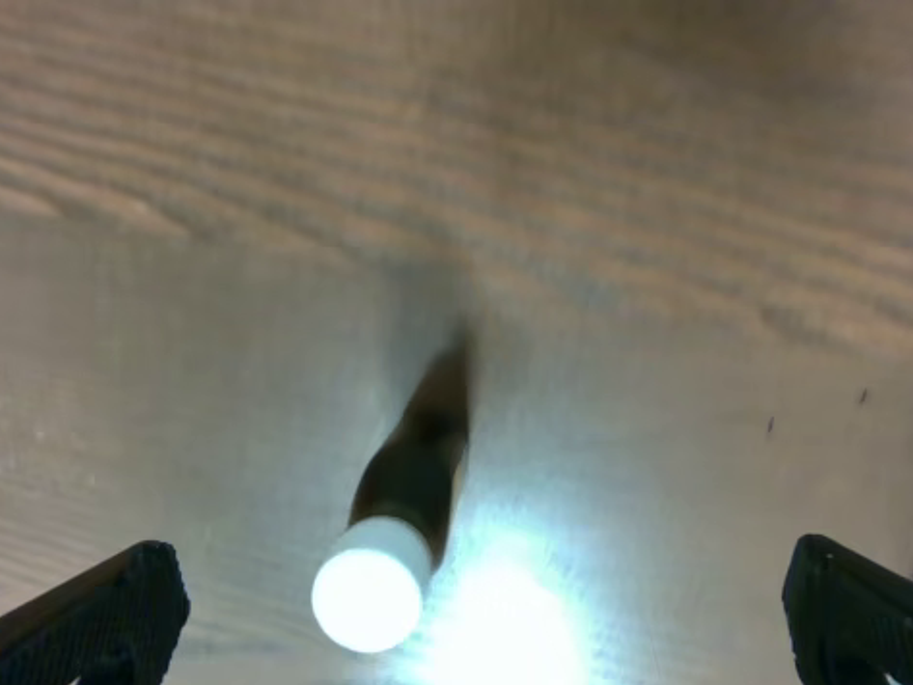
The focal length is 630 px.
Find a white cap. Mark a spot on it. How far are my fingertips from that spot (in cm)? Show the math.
Where the fingertips would meet: at (464, 570), depth ≈ 9.5 cm
White cap: at (373, 577), depth ≈ 16.5 cm
Forward = object depth - fingertip depth = 16.5 - 9.5 = 7.0 cm
Right of the fingertips ≈ -2.5 cm
Down from the fingertips ≈ 2.7 cm
Straight-line distance = √(forward² + right² + down²) = √(7.0² + (-2.5)² + 2.7²) = 7.9 cm
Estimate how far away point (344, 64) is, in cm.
25.4
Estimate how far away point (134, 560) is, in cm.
8.4
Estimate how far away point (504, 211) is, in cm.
25.7
